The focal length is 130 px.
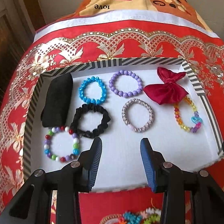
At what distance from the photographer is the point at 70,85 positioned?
0.770 feet

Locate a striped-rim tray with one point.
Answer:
(114, 63)

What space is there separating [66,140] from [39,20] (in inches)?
27.97

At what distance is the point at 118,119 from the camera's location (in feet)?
0.700

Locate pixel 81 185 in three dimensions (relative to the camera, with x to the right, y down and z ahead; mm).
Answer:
(-20, 46, 68)

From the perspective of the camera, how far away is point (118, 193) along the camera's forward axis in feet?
0.524

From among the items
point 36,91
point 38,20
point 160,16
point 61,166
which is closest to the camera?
point 61,166

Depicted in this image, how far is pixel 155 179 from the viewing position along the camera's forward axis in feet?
0.224

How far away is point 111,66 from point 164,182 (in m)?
0.231

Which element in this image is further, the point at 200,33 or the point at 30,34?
the point at 30,34

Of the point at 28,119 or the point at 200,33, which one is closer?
the point at 28,119

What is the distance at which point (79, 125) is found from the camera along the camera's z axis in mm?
212

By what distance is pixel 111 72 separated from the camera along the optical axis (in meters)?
0.260

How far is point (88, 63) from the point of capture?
0.236 meters

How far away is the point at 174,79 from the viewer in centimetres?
22.1

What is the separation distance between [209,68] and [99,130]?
34.5 cm

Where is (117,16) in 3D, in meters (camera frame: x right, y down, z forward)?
(0.012, -0.286, 0.297)

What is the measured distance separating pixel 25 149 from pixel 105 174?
0.138 meters
